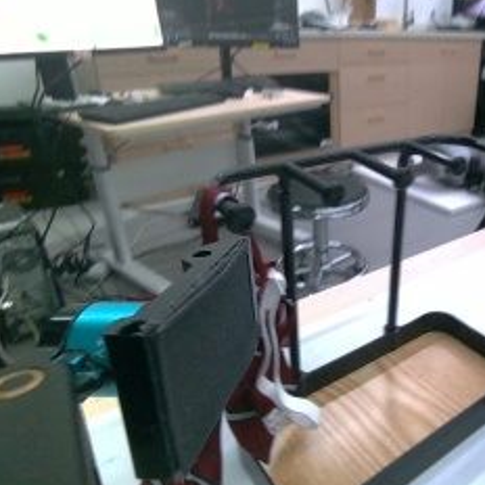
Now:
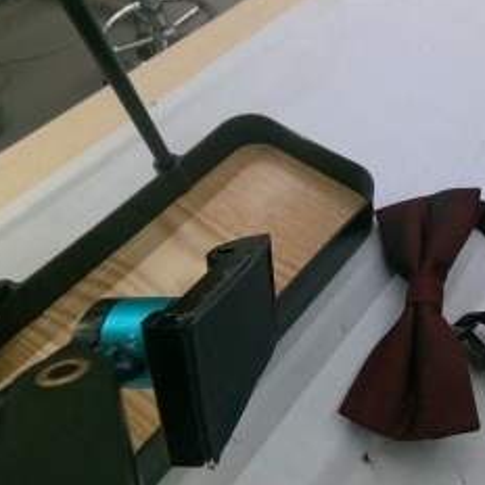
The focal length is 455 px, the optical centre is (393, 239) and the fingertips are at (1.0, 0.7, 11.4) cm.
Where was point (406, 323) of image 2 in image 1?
out of view
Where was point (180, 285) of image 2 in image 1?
[388, 402]
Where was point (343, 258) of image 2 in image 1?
out of view
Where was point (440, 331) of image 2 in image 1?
out of view
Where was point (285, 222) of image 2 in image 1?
[457, 380]
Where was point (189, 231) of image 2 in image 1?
[395, 372]
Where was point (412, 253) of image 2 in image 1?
out of view
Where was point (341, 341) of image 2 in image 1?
out of view
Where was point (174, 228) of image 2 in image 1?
[386, 369]
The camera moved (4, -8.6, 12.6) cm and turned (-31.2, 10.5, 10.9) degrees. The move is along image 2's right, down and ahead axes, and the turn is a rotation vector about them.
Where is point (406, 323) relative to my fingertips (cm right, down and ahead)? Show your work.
Same point in image 1: out of view, so can't triangulate
Depth ≈ 19.2 cm
Right of the camera = (x − centre x) × depth / focal length = (406 − 393) × 19.2 / 455 = 0.5 cm
Down from the camera = (y − centre y) × depth / focal length = (323 − 239) × 19.2 / 455 = 3.5 cm
From the fingertips = (right, down, depth) − fingertips = (0.5, 3.5, 19.2) − (1.0, 0.7, 11.4) = (-0.5, 2.8, 7.8) cm
Is that point where the fingertips would close? no
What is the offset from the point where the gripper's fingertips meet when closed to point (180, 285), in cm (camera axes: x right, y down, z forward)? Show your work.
Same point in image 1: (388, 402)
Lens distortion: small
Without the rotation = (388, 402) rotated by (31.2, -10.5, -10.9) degrees = (311, 154)
Disparity in x = 311 − 180 = 131 px
Pixels from centre = 311 − 393 = -82 px
Depth = (focal length × move right − pixels from centre × move ahead) / disparity = (455 × 4 − (-82) × 12.6) / 131 = (1820 − (-1033.2)) / 131 = 2853.2 / 131 = 21.8 cm
Right of the camera = (x − centre x) × depth / focal length = (180 − 393) × 21.8 / 455 = -10.2 cm
Down from the camera = (y − centre y) × depth / focal length = (285 − 239) × 21.8 / 455 = 2.2 cm
From the fingertips = (right, down, depth) − fingertips = (-10.2, 2.2, 21.8) − (1.0, 0.7, 11.4) = (-11.2, 1.5, 10.4) cm
Is that point where the fingertips would close? no
